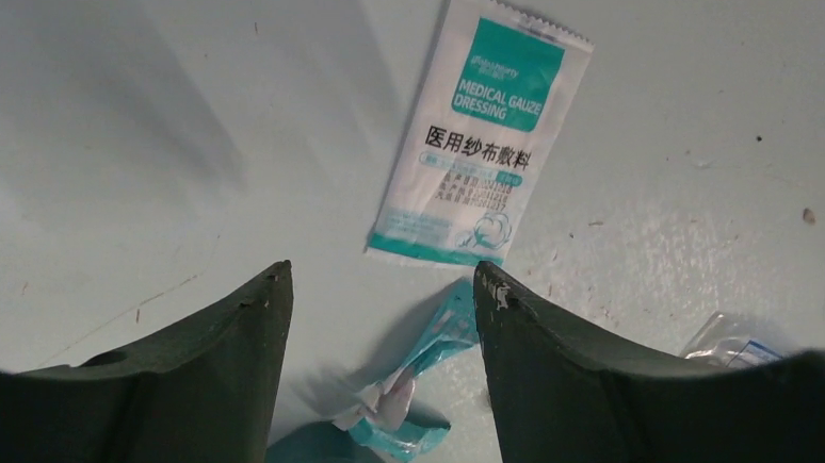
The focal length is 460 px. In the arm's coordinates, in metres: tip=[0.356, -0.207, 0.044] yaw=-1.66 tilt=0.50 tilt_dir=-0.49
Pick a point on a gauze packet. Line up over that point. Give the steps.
Gauze packet: pixel (510, 60)
Spot straight below the gripper: (363, 230)
Gap right in the picture ≈ 0.054 m
Gap up in the picture ≈ 0.063 m
Picture right, in the arm's axes = (cos(yaw), sin(yaw)) = (cos(-1.66), sin(-1.66)) = (-0.089, -0.996)
Picture up, in the arm's axes = (-sin(yaw), cos(yaw)) = (0.996, -0.089)
Move = gap right × picture right + gap up × picture up = 0.054 × (-0.089, -0.996) + 0.063 × (0.996, -0.089) = (0.058, -0.059) m
Target = tip + move = (0.356, -0.207) + (0.058, -0.059) = (0.414, -0.266) m
Length of the move = √(0.058² + (-0.059)²) = 0.083 m
Lined up to begin with (within 0.02 m)? 0.083 ≥ 0.02, so no
